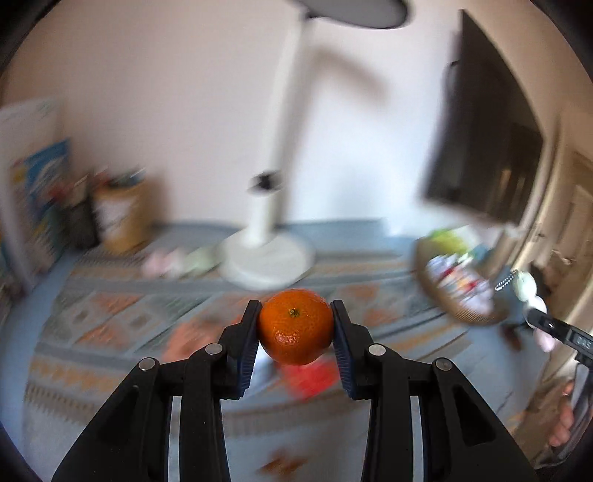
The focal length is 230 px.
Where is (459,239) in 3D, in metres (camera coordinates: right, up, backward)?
(0.496, 0.027, -0.554)

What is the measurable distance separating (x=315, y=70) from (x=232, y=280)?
40.0cm

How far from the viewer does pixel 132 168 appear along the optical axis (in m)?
0.326

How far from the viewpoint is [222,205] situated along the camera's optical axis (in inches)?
16.96

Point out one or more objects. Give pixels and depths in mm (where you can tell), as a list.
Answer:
- table [56,281]
- tan pen holder [119,218]: 284 mm
- dark flat screen [478,148]: 413 mm
- round orange tangerine [295,326]: 95 mm
- plain white wall [185,111]: 305 mm

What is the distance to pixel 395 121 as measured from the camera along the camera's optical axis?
421mm

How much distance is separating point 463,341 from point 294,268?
34.1 cm

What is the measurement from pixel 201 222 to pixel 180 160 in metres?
0.136

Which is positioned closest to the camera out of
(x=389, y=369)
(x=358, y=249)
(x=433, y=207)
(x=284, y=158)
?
(x=389, y=369)

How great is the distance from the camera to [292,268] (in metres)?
0.372

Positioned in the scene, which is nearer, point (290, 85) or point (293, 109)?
point (290, 85)

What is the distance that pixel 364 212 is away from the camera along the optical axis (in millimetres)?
544

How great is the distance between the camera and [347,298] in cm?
35.5

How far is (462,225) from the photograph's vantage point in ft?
2.262

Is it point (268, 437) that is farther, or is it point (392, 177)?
point (392, 177)

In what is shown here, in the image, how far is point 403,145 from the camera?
0.460 m

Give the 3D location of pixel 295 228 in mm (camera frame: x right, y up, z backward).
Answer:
(4, 43, -495)

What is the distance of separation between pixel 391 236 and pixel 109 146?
0.701m
